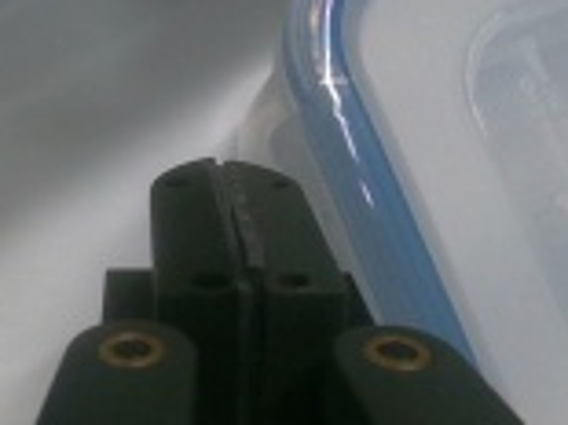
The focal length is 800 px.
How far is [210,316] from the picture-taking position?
8.3cm

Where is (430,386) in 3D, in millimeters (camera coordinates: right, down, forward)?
(13, 16, 75)

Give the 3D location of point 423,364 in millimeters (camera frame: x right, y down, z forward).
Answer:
(13, 15, 79)

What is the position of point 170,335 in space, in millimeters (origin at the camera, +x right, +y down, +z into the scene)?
(-12, 12, 78)

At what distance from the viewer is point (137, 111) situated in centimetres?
13.5

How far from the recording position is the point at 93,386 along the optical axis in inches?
2.74

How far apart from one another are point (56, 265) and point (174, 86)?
0.125 feet

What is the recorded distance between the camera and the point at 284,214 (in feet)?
0.33

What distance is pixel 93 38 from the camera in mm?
135

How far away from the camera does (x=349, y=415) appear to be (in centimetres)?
7.4

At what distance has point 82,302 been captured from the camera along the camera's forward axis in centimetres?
12.3

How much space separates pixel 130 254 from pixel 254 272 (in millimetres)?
46

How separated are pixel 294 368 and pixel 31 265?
56 millimetres

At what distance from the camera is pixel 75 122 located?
0.428 feet

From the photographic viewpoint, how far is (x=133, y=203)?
131 mm
